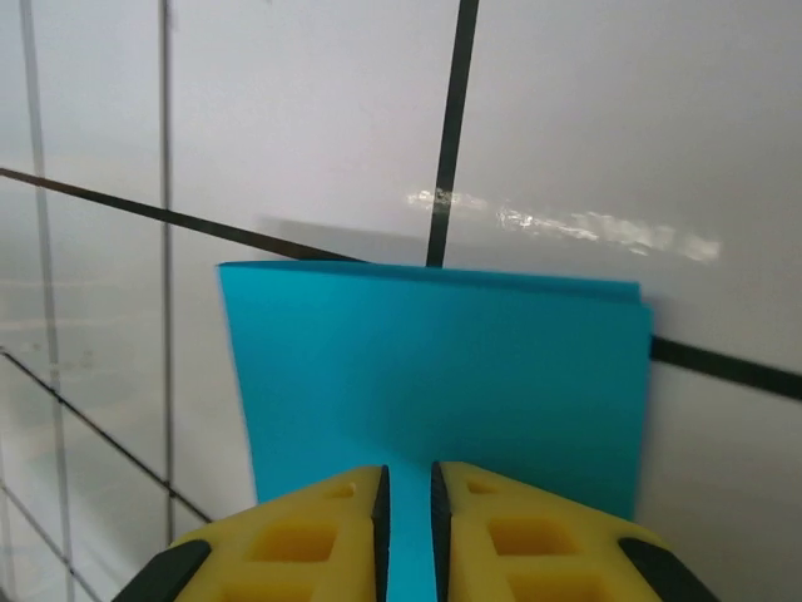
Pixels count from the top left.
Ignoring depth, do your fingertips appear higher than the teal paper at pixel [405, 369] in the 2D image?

No.

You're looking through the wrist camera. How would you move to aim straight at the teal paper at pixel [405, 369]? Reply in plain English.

To center the teal paper on the tool axis, the gripper moves 0.1cm left and 1.7cm up.

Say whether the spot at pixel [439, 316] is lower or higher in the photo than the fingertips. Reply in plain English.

In the photo, the spot at pixel [439, 316] appears higher than the fingertips.

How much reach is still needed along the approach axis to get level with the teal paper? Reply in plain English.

Along the tool axis, the teal paper sits beyond the tool tip by 1.5cm.

